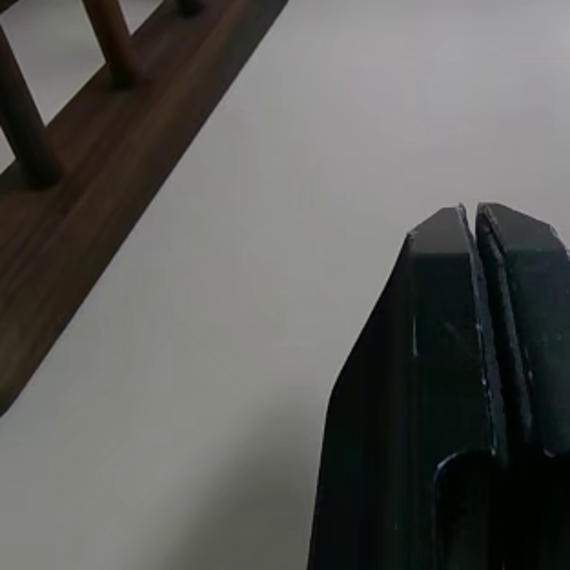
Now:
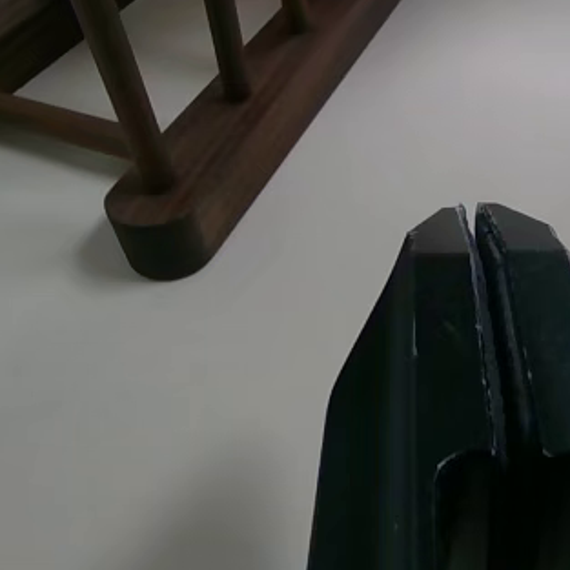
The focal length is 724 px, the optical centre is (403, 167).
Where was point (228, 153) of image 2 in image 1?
[26, 261]
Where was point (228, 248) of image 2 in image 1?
[36, 384]
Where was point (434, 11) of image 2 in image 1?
[304, 43]
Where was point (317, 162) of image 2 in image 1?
[158, 251]
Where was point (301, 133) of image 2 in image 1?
[139, 214]
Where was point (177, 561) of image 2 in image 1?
out of view
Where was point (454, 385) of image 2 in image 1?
on the gripper
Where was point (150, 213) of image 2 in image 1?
out of view
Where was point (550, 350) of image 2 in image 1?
on the gripper
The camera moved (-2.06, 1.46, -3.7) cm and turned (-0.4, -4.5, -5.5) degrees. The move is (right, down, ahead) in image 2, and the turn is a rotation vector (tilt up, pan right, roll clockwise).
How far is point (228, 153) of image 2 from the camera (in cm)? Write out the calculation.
In image 1: (26, 261)
Lens distortion: small
Corrected for the turn = (26, 261) rotated by (0.4, 4.5, 5.5) degrees = (89, 220)
Disparity in x = 89 - 228 = -139 px
Pixels from centre = 89 - 403 = -314 px
Depth = (focal length * move right - pixels from centre * move ahead) / disparity = (724 * (-2.06) - (-314) * (-3.7)) / (-139) = (-1491.44 - 1161.8) / (-139) = -2653.24 / (-139) = 19.1 cm
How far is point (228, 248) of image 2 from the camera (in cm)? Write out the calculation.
In image 1: (36, 384)
Lens distortion: small
Corrected for the turn = (36, 384) rotated by (0.4, 4.5, 5.5) degrees = (88, 339)
Disparity in x = 88 - 228 = -140 px
Pixels from centre = 88 - 403 = -315 px
Depth = (focal length * move right - pixels from centre * move ahead) / disparity = (724 * (-2.06) - (-315) * (-3.7)) / (-140) = (-1491.44 - 1165.5) / (-140) = -2656.94 / (-140) = 19.0 cm
